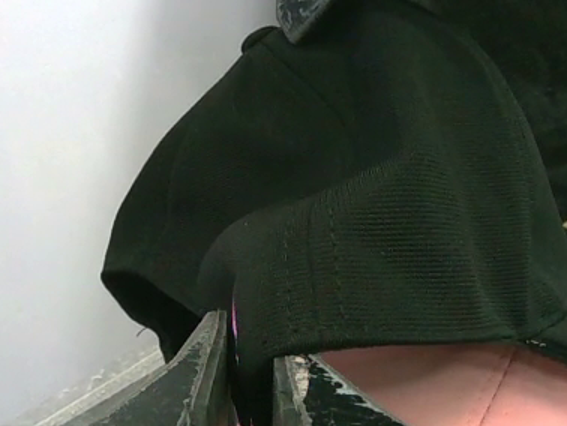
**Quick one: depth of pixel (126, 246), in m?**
I'd estimate 0.206m.

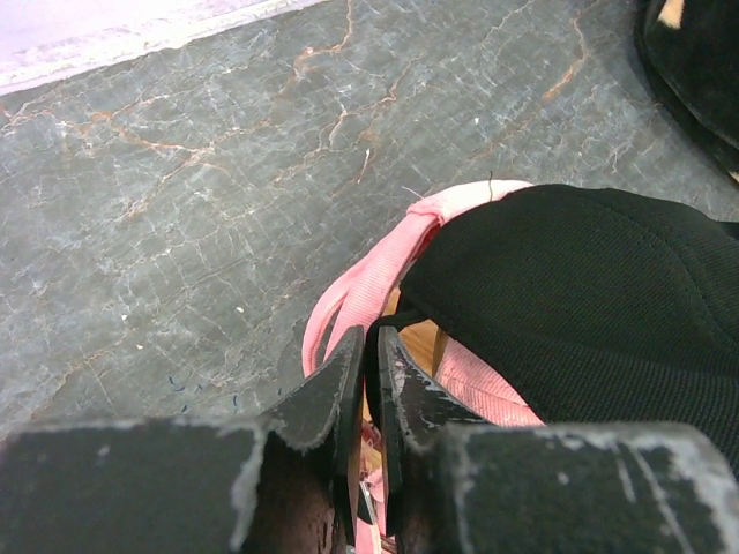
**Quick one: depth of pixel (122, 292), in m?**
I'd estimate 0.321m.

